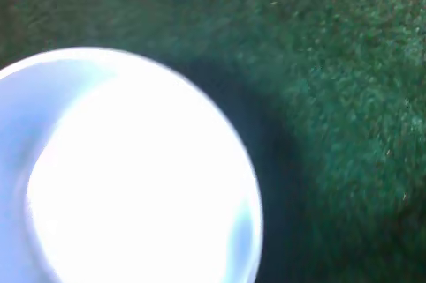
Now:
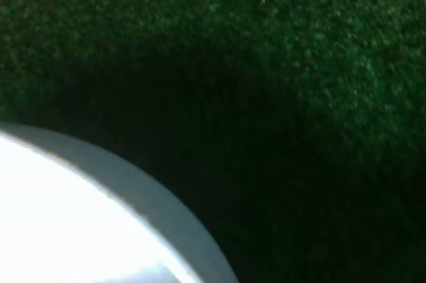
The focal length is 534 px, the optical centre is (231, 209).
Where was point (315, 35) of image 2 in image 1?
[320, 30]
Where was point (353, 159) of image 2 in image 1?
[348, 117]
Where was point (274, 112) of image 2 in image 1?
[291, 83]
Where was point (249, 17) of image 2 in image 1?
[275, 17]
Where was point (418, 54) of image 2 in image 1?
[393, 43]
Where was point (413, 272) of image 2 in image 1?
[394, 205]
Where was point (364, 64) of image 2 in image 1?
[355, 50]
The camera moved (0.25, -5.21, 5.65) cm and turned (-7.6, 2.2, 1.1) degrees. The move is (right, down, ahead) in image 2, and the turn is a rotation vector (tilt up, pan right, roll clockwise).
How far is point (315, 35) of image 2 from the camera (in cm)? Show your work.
Same point in image 1: (320, 30)
Lens distortion: small
Corrected for the turn = (320, 30) rotated by (7.6, -2.2, -1.1) degrees = (299, -53)
Parallax in y = -53 - 35 = -88 px
Pixels from centre = -53 - 209 = -262 px
Depth = (focal length * move down - pixels from centre * move ahead) / parallax = (534 * (-5.21) - (-262) * 5.65) / (-88) = (-2782.14 - (-1480.3)) / (-88) = -1301.84 / (-88) = 14.8 cm
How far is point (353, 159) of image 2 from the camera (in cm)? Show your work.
Same point in image 1: (348, 117)
Lens distortion: small
Corrected for the turn = (348, 117) rotated by (7.6, -2.2, -1.1) degrees = (328, 41)
Parallax in y = 41 - 159 = -118 px
Pixels from centre = 41 - 209 = -168 px
Depth = (focal length * move down - pixels from centre * move ahead) / parallax = (534 * (-5.21) - (-168) * 5.65) / (-118) = (-2782.14 - (-949.2)) / (-118) = -1832.94 / (-118) = 15.5 cm
